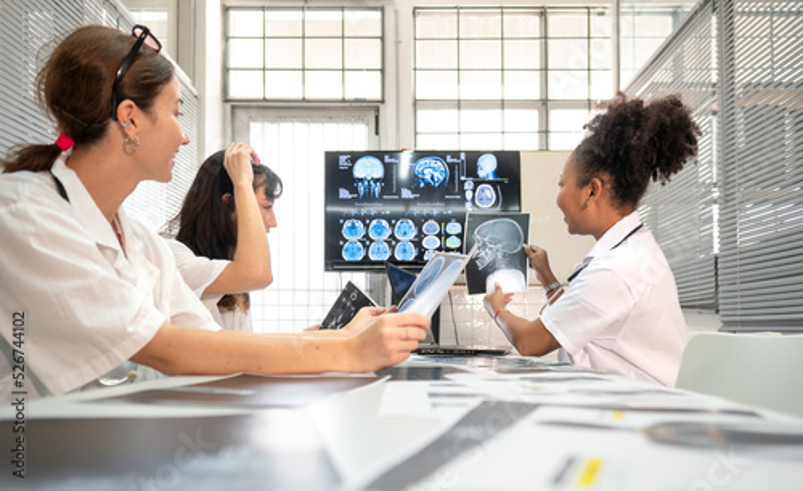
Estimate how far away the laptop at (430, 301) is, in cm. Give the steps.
Endpoints: (435, 254), (506, 353)
Actual span ~ 23.5 cm
Span in the image = sqrt((506 - 435)**2 + (353 - 254)**2) = 122 px
Focal length ~ 690 px
Distance = focal length * actual span / span in the image = 690 * 23.5 / 122 = 132.9 cm
